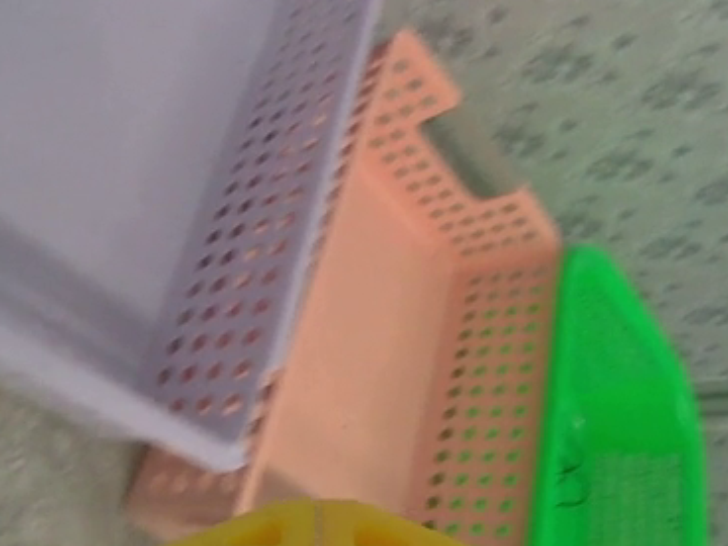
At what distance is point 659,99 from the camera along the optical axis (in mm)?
571

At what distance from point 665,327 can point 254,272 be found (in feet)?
1.95

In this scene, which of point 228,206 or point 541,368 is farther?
point 541,368

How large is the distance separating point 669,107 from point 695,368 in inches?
15.27

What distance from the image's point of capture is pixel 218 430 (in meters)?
0.29

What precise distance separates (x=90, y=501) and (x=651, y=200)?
515mm

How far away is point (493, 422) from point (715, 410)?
1.626ft

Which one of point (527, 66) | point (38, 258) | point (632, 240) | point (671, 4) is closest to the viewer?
point (38, 258)

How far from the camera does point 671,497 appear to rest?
2.117 feet

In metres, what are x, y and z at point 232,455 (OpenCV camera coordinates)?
(-0.047, 0.065, 0.274)

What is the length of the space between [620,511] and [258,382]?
0.46 meters

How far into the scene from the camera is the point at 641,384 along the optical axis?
0.67 meters

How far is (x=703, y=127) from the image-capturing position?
0.58 m

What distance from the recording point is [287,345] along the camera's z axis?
1.008 feet

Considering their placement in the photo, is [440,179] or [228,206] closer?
[228,206]

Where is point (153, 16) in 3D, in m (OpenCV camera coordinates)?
(-0.107, -0.131, 0.384)

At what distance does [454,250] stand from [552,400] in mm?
142

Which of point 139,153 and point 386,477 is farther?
point 386,477

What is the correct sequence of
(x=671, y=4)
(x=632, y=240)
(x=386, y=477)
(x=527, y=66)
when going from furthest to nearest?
(x=632, y=240)
(x=527, y=66)
(x=671, y=4)
(x=386, y=477)

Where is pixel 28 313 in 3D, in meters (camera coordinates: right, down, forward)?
(-0.136, 0.017, 0.306)

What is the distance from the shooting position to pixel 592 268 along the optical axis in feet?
1.82

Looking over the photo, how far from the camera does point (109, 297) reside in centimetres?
33.8

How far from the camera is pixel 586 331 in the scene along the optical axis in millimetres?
620
